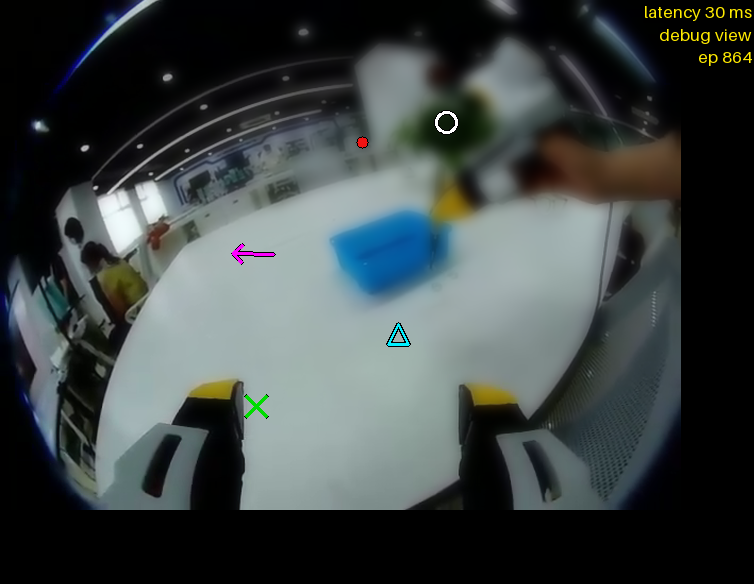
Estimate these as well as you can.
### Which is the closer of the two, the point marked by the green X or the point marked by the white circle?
I'd say the point marked by the green X.

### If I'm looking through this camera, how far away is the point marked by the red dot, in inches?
Close to 121.4 in.

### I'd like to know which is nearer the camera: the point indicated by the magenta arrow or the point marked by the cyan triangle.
Going with the point marked by the cyan triangle.

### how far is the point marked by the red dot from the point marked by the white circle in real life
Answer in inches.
119.7 in

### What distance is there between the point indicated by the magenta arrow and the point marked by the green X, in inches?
Just about 19.7 in.

